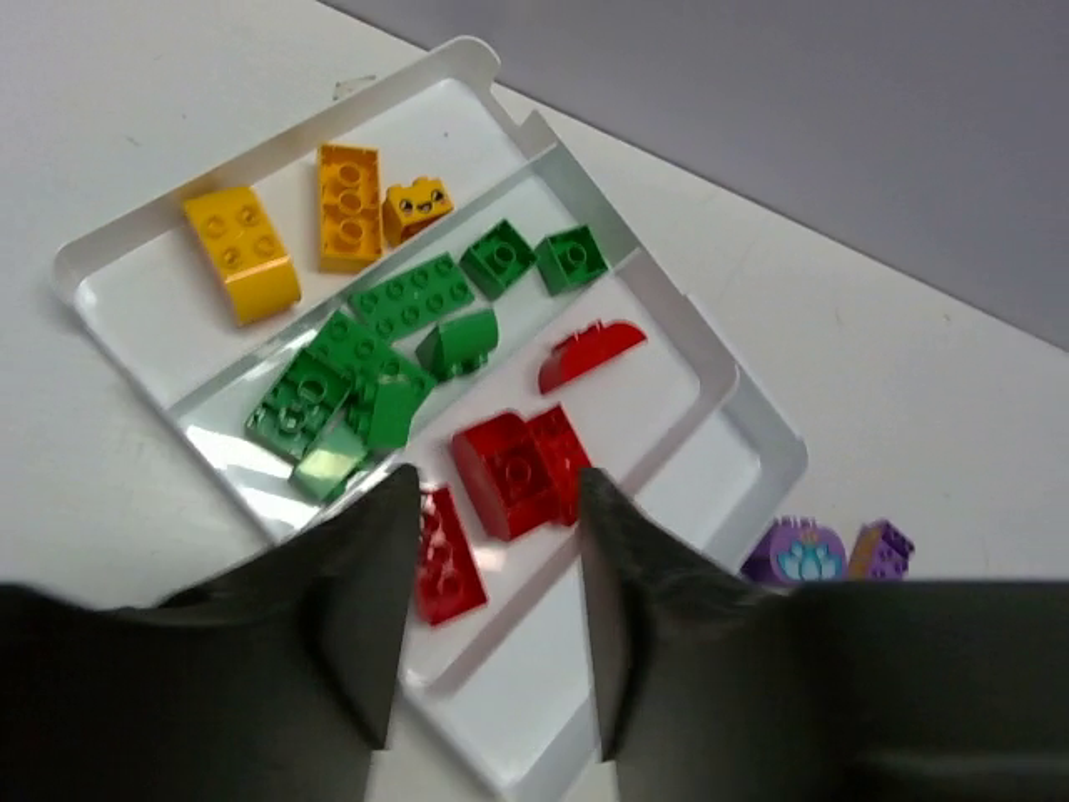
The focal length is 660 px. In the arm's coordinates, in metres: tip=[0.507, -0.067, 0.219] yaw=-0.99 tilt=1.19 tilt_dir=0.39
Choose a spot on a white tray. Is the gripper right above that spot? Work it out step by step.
White tray: at (673, 418)
Where the gripper would land: (342, 534)
Error right in the picture ≈ 0.201 m
Error up in the picture ≈ 0.079 m
Picture right, in the arm's axes = (cos(yaw), sin(yaw)) = (cos(-0.99), sin(-0.99)) = (0.549, -0.836)
Picture up, in the arm's axes = (-sin(yaw), cos(yaw)) = (0.836, 0.549)
Move = error right * picture right + error up * picture up = 0.201 * (0.549, -0.836) + 0.079 * (0.836, 0.549) = (0.176, -0.125) m
Target = tip + move = (0.507, -0.067) + (0.176, -0.125) = (0.683, -0.192) m
Length of the move = sqrt(0.176^2 + (-0.125)^2) = 0.216 m
Lined up (within 0.02 m)? 0.216 >= 0.02, so no
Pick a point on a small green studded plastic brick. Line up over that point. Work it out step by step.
Small green studded plastic brick: at (495, 263)
Where the gripper would land: (342, 534)
Error right in the picture ≈ 0.069 m
Error up in the picture ≈ 0.151 m
Picture right, in the arm's axes = (cos(yaw), sin(yaw)) = (cos(-0.99), sin(-0.99)) = (0.549, -0.836)
Picture up, in the arm's axes = (-sin(yaw), cos(yaw)) = (0.836, 0.549)
Move = error right * picture right + error up * picture up = 0.069 * (0.549, -0.836) + 0.151 * (0.836, 0.549) = (0.164, 0.025) m
Target = tip + move = (0.507, -0.067) + (0.164, 0.025) = (0.671, -0.042) m
Length of the move = sqrt(0.164^2 + 0.025^2) = 0.166 m
Already lined up (within 0.02 m)? 0.166 >= 0.02, so no
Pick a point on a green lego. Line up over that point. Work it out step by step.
Green lego: at (570, 254)
Where the gripper would land: (342, 534)
Error right in the picture ≈ 0.119 m
Error up in the picture ≈ 0.169 m
Picture right, in the arm's axes = (cos(yaw), sin(yaw)) = (cos(-0.99), sin(-0.99)) = (0.549, -0.836)
Picture up, in the arm's axes = (-sin(yaw), cos(yaw)) = (0.836, 0.549)
Move = error right * picture right + error up * picture up = 0.119 * (0.549, -0.836) + 0.169 * (0.836, 0.549) = (0.207, -0.007) m
Target = tip + move = (0.507, -0.067) + (0.207, -0.007) = (0.714, -0.074) m
Length of the move = sqrt(0.207^2 + (-0.007)^2) = 0.207 m
Already lined up (within 0.02 m)? 0.207 >= 0.02, so no
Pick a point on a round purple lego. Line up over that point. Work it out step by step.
Round purple lego: at (799, 550)
Where the gripper would land: (342, 534)
Error right in the picture ≈ 0.272 m
Error up in the picture ≈ -0.004 m
Picture right, in the arm's axes = (cos(yaw), sin(yaw)) = (cos(-0.99), sin(-0.99)) = (0.549, -0.836)
Picture up, in the arm's axes = (-sin(yaw), cos(yaw)) = (0.836, 0.549)
Move = error right * picture right + error up * picture up = 0.272 * (0.549, -0.836) + (-0.004) * (0.836, 0.549) = (0.146, -0.230) m
Target = tip + move = (0.507, -0.067) + (0.146, -0.230) = (0.653, -0.297) m
Length of the move = sqrt(0.146^2 + (-0.230)^2) = 0.272 m
Already lined up (within 0.02 m)? 0.272 >= 0.02, so no
